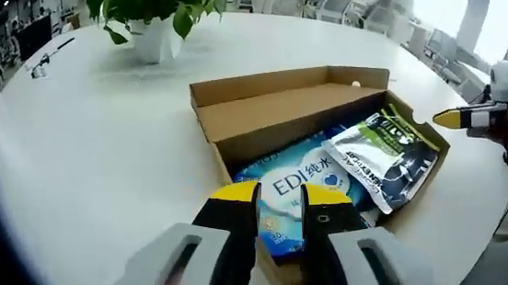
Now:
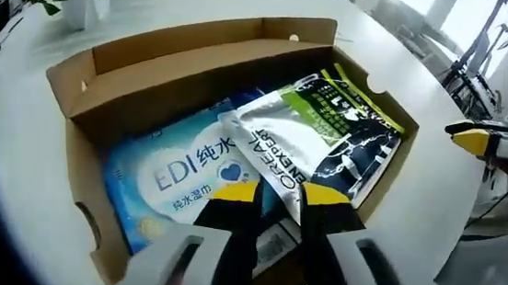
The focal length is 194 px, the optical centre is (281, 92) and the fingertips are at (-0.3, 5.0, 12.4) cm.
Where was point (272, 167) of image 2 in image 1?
[359, 174]
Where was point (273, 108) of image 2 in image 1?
[354, 137]
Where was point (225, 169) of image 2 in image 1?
[326, 178]
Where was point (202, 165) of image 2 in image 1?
[310, 176]
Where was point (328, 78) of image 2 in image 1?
[386, 115]
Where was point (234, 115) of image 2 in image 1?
[330, 142]
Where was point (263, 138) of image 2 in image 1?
[351, 156]
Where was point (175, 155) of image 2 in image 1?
[290, 171]
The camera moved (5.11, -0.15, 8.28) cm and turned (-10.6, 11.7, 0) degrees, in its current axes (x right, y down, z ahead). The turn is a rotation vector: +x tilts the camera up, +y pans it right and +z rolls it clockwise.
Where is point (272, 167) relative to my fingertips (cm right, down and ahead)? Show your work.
Same point in image 1: (359, 174)
Lens distortion: too large to triangulate
Estimated depth ≈ 13.3 cm
Right of the camera ≈ -0.6 cm
Down from the camera ≈ 5.4 cm
Offset = (right, down, depth) − fingertips = (-0.6, 5.4, 13.3) − (-0.3, 5.0, 12.4) = (-0.3, 0.4, 0.9) cm
Between the fingers? maybe
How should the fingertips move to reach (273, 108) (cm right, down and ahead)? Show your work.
Same point in image 1: (354, 137)
Lens distortion: too large to triangulate
Estimated depth ≈ 17.1 cm
Right of the camera = (x − centre x) × depth ÷ focal length = (273 − 281) × 17.1 ÷ 194 = -0.7 cm
Down from the camera = (y − centre y) × depth ÷ focal length = (108 − 92) × 17.1 ÷ 194 = 1.4 cm
Offset = (right, down, depth) − fingertips = (-0.7, 1.4, 17.1) − (-0.3, 5.0, 12.4) = (-0.4, -3.6, 4.7) cm
Between the fingers? no
